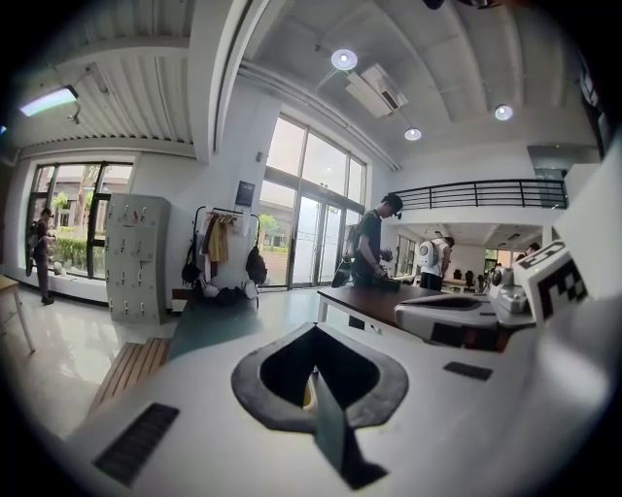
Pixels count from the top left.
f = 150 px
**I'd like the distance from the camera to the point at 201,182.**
Close to 2.047 meters.

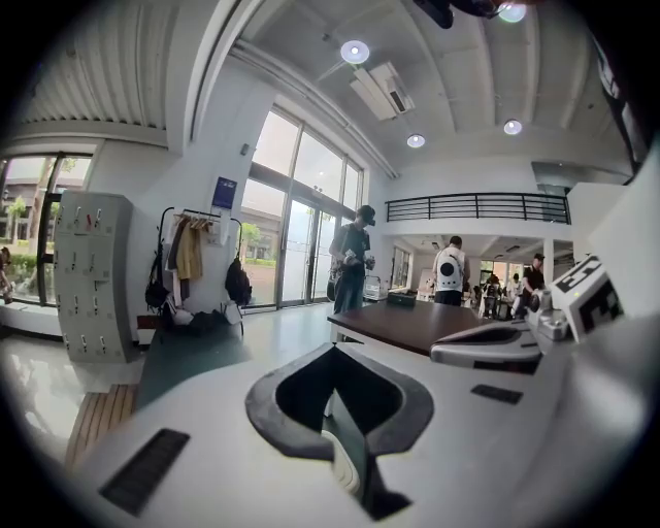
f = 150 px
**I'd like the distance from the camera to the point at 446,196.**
Close to 4.203 meters.

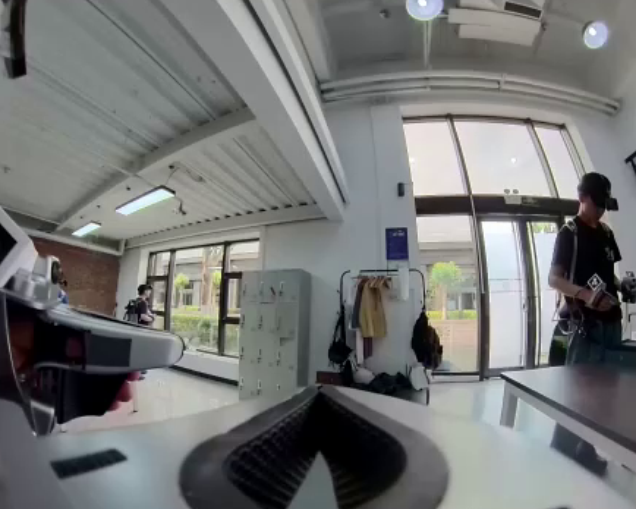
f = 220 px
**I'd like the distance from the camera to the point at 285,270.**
Close to 2.900 meters.

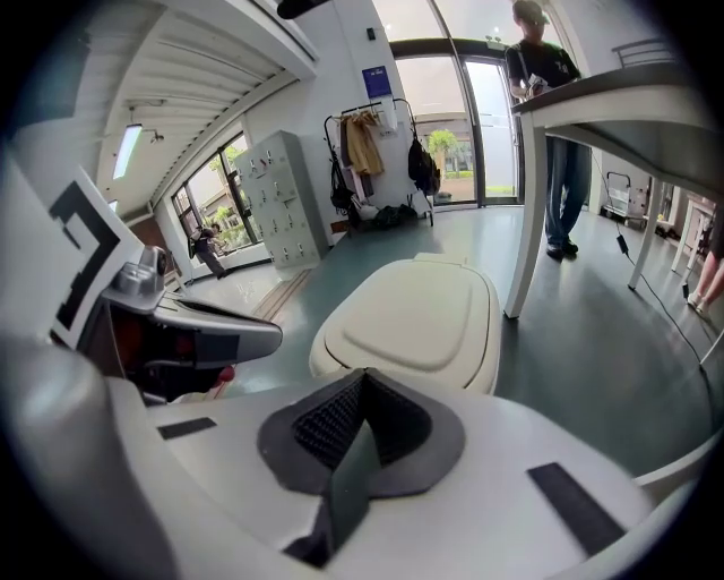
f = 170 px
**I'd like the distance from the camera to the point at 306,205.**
Close to 2.146 meters.

